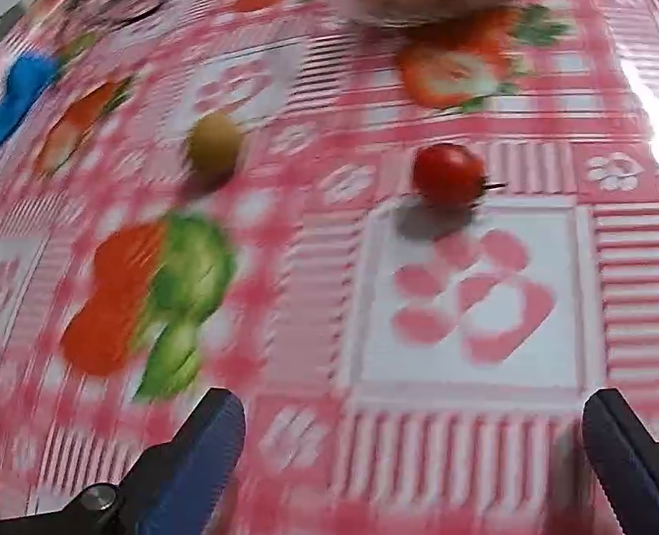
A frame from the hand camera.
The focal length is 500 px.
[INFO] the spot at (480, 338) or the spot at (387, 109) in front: spot at (480, 338)
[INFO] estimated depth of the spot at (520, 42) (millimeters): 199
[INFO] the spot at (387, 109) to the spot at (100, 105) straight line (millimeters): 212
